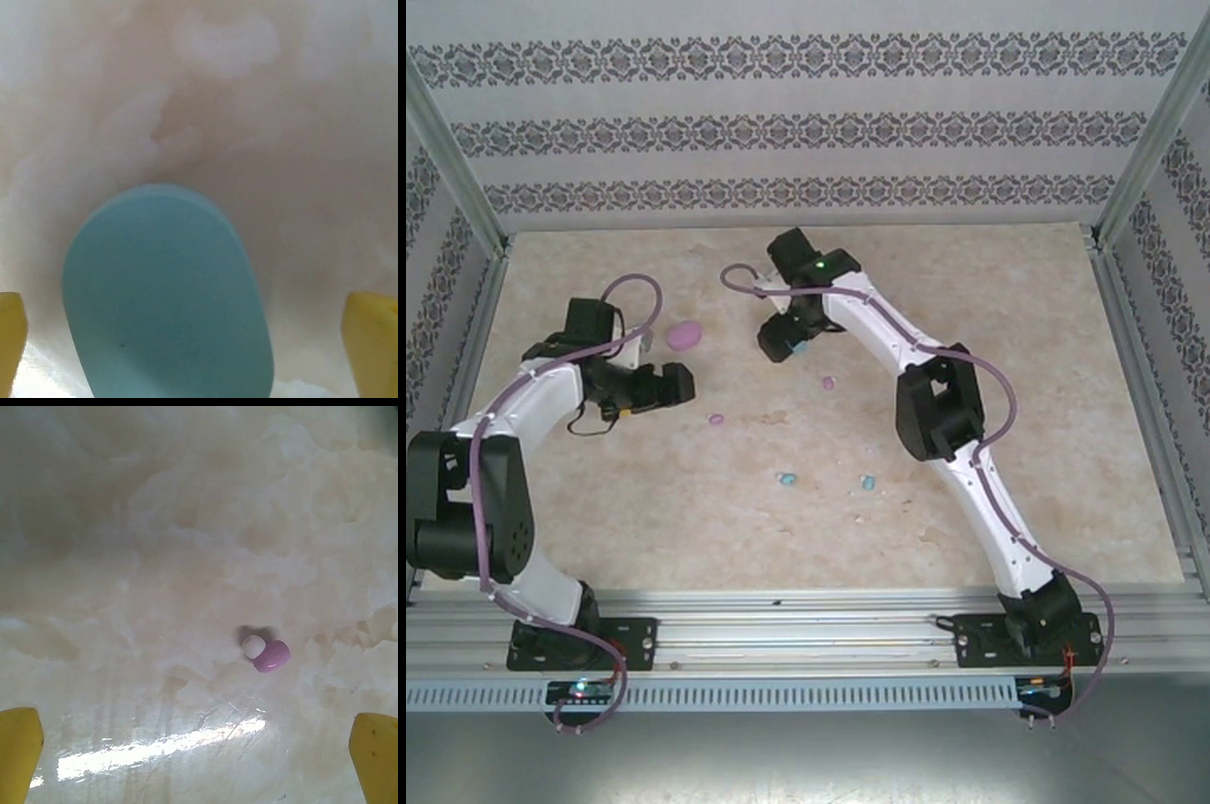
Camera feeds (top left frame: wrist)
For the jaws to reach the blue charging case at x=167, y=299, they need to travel 0.4 cm left, 1.2 cm up and 0.8 cm back.
